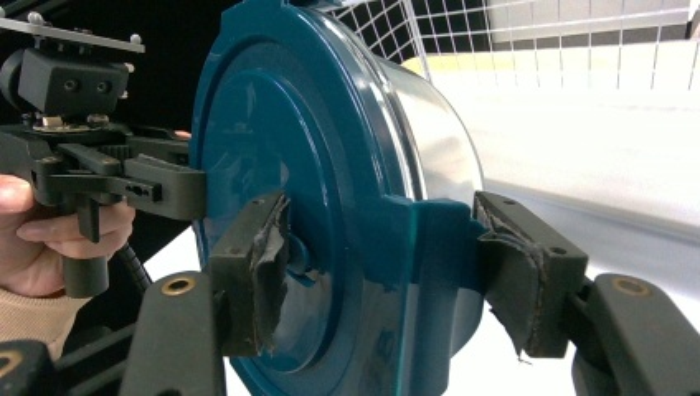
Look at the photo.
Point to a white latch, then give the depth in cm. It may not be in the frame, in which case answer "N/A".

N/A

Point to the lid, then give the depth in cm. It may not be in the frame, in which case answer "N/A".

281,141, 10.8 cm

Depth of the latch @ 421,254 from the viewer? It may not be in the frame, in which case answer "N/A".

The latch @ 421,254 sits about 6.9 cm away.

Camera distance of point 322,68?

8.9 cm, roughly.

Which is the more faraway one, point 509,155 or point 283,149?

Point 509,155 is the farther one.

